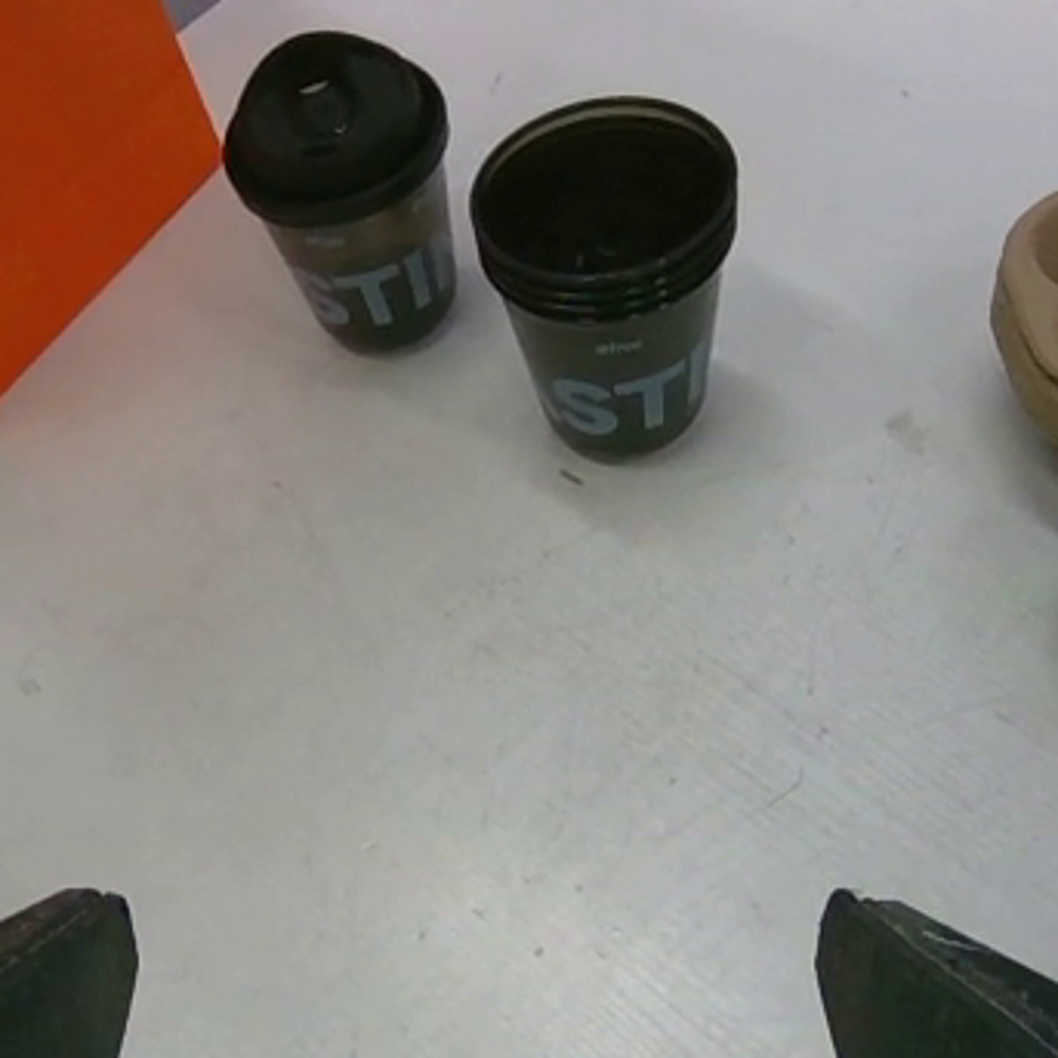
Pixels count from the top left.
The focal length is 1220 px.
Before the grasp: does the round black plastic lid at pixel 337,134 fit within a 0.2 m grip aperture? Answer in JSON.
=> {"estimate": true}
